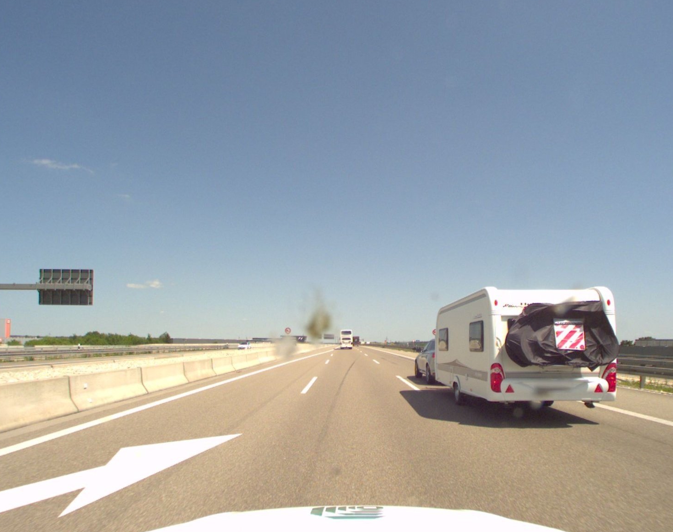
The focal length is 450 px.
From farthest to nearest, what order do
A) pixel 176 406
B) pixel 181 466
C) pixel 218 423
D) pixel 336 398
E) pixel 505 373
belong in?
pixel 336 398 → pixel 176 406 → pixel 218 423 → pixel 505 373 → pixel 181 466

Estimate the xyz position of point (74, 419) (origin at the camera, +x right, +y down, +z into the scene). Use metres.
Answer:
(-5.19, 3.00, 8.52)

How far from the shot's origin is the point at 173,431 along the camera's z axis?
7.25 metres

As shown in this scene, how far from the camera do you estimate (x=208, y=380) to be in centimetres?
1714

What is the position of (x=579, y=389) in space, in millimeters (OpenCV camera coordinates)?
(3786, 1892, 6680)

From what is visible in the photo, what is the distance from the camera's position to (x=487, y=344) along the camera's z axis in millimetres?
8138

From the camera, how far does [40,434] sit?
23.4ft

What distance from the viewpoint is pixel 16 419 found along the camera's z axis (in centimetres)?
785

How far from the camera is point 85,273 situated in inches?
1967

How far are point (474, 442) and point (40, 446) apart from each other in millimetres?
6377

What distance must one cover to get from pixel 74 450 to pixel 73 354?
39.2 meters

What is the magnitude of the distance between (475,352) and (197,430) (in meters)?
5.49

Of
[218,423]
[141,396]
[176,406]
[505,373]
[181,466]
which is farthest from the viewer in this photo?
[141,396]

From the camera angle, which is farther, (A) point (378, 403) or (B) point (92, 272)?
(B) point (92, 272)

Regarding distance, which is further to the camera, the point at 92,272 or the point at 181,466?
the point at 92,272

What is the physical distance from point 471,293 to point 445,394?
4109mm

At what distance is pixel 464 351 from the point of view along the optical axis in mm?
9657

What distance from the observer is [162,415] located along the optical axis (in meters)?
8.98

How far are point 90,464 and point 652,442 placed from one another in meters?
7.85

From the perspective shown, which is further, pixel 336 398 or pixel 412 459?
pixel 336 398

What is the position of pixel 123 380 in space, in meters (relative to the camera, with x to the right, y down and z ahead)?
(-5.86, 3.11, 11.97)

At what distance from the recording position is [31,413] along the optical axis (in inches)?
326

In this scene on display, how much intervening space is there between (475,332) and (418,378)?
9.57m
